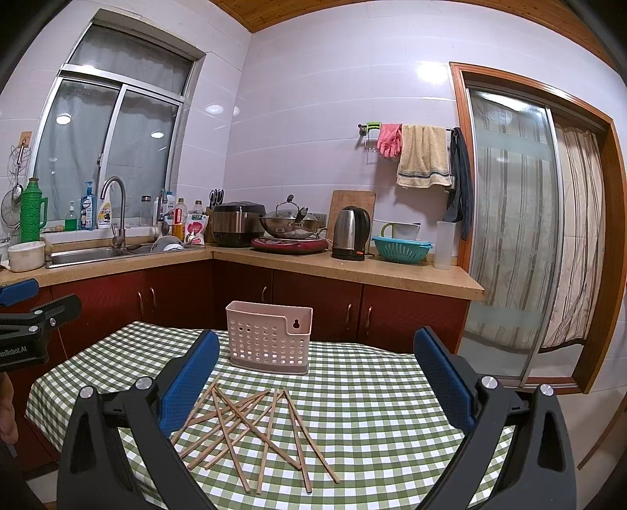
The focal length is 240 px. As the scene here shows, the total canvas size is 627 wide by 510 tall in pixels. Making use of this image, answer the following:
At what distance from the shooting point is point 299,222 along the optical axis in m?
1.021

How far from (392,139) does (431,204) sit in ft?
1.342

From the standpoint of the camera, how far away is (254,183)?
5.360 feet

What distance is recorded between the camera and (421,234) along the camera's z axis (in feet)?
3.973

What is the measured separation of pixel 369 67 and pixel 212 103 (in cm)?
121.0

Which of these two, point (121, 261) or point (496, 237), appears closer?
point (121, 261)

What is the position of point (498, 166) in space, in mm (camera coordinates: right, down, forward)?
(1217, -650, 1153)

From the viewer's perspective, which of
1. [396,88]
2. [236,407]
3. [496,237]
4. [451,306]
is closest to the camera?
[236,407]

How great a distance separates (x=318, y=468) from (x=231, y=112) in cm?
223.6

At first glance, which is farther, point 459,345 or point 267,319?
point 459,345

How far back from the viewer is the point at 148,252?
3.070 feet

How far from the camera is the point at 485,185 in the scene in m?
1.218

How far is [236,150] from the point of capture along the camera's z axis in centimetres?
168.4

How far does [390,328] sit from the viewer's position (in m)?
0.780

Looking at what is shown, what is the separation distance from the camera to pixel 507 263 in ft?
3.964

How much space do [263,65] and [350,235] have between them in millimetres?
1760

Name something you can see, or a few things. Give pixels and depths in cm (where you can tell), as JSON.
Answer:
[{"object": "table", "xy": [372, 392], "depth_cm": 44.6}, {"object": "sliding glass door", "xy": [510, 235]}]

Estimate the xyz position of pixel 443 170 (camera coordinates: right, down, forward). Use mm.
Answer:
(641, -474, 1022)
